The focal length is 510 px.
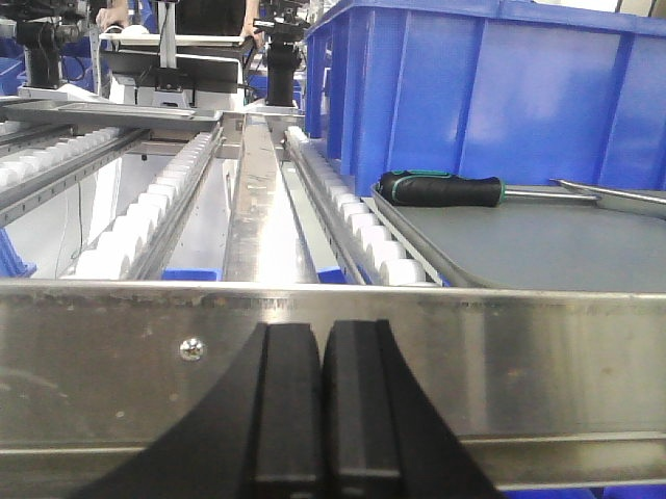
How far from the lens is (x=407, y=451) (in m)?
0.071

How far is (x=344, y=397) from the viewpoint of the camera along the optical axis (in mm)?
82

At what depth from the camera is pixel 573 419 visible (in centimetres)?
20.4

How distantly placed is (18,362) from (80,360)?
0.067ft

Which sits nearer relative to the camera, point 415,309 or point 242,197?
point 415,309

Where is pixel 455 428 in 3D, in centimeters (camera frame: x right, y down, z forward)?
(4.9, 7.5, 19.2)

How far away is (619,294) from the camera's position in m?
0.207

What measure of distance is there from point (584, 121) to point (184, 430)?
47.7cm

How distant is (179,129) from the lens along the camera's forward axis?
90.0cm

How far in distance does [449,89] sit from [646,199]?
0.654ft

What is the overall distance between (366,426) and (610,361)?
0.564 ft

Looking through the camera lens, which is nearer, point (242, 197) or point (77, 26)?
point (242, 197)

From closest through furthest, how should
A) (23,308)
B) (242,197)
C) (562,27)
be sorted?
(23,308)
(242,197)
(562,27)

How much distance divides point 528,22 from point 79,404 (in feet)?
1.371

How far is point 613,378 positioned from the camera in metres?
0.207

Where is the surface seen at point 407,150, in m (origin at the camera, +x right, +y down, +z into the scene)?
(0.074, -0.067, 0.445)

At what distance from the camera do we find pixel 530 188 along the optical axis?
461 millimetres

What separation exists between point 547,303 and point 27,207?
467 millimetres

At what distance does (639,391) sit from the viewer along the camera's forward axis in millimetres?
208

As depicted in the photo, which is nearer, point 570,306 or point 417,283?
point 570,306

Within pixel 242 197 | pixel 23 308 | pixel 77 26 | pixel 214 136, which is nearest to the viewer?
pixel 23 308

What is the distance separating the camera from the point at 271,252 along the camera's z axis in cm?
27.2

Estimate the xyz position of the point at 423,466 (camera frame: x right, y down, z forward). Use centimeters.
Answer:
(1.3, 3.1, 6.8)
